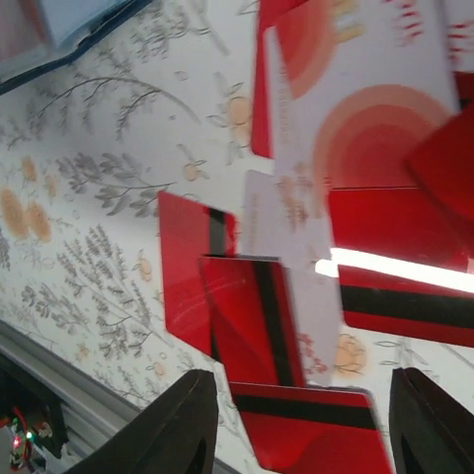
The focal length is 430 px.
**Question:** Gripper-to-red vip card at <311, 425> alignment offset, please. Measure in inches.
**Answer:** 0.1 in right / 3.5 in down

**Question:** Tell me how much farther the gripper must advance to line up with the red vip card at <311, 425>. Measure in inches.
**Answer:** about 2.7 in

